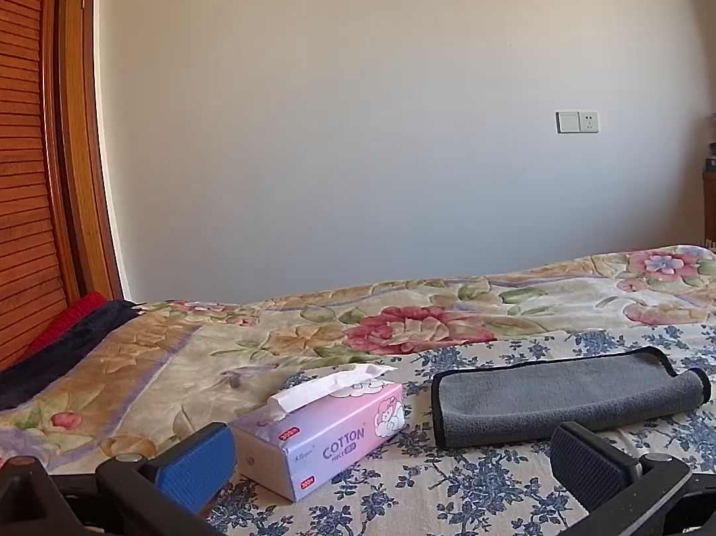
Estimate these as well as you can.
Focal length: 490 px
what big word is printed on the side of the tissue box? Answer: it says cotton in big letters.
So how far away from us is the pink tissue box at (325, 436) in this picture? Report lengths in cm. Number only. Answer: 41.0
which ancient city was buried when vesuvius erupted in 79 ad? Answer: pompeii
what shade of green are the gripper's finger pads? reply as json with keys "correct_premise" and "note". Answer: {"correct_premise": false, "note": "the finger pads are blue, not green"}
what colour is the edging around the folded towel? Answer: the edging is black.
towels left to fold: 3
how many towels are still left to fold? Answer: there are 3 towels left to fold.
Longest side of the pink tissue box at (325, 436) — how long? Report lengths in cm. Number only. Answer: 17.1
